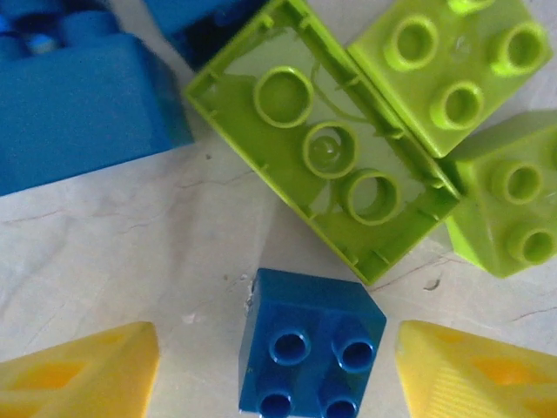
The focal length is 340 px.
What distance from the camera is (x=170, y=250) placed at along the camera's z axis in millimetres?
93

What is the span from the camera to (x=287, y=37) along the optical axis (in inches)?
2.87

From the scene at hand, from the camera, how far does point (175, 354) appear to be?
3.94 inches

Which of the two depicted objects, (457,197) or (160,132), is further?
(457,197)

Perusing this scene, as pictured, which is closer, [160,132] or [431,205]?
[160,132]

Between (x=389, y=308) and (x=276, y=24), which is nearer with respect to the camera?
(x=276, y=24)

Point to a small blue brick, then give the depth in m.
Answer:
(309,340), 0.079 m

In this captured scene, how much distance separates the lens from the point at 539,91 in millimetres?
91

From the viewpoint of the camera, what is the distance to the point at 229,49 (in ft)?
0.23

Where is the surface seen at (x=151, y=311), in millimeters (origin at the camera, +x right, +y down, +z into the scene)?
(-34, 29, 96)

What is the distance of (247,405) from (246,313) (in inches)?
0.94

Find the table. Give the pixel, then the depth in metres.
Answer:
(113,261), 0.092 metres

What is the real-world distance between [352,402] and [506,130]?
0.252 feet

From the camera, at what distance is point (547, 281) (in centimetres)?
10.6

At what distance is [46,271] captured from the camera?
91mm

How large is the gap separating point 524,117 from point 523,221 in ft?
0.09

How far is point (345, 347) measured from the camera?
8.2cm

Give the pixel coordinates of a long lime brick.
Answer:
[322, 161]

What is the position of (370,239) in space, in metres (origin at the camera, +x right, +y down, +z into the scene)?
(0.024, 0.007, 0.085)

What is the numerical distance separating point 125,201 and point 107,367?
40mm
